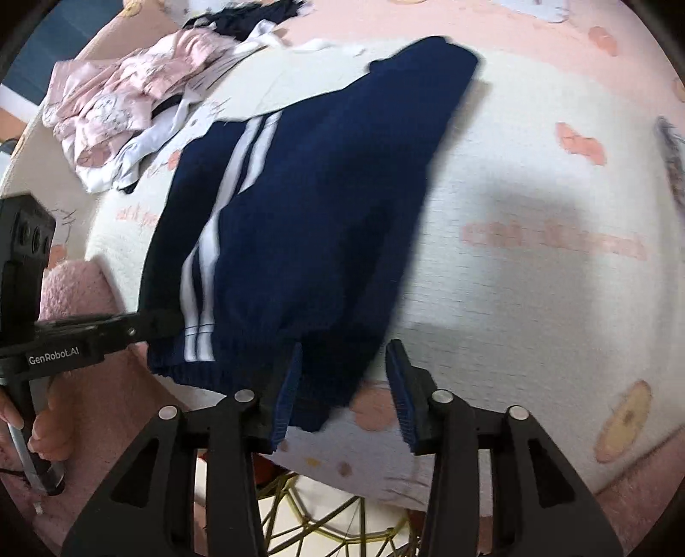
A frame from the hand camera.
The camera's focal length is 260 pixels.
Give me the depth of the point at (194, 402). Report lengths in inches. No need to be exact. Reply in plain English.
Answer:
The camera is 7 inches from the point at (194, 402).
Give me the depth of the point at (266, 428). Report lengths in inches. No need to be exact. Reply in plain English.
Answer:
The camera is 3 inches from the point at (266, 428).
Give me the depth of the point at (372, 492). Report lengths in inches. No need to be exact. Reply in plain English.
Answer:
The camera is 5 inches from the point at (372, 492).
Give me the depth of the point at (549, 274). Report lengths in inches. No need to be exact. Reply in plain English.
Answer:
The camera is 5 inches from the point at (549, 274).
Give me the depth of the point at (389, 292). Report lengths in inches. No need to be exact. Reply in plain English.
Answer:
The camera is 6 inches from the point at (389, 292).
